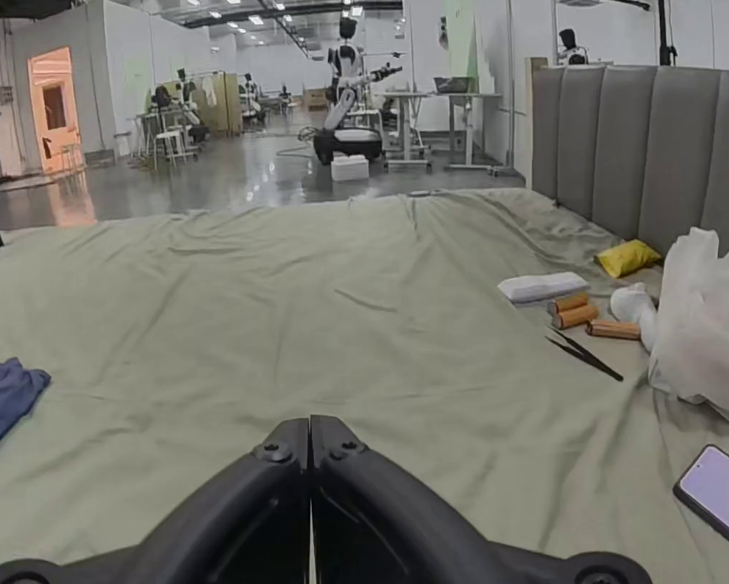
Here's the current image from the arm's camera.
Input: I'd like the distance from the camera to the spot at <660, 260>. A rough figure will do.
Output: 25 inches
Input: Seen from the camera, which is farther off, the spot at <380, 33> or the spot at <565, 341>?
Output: The spot at <380, 33>
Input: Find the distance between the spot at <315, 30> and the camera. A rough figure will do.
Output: 237 inches
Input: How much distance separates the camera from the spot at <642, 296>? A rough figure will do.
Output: 20 inches
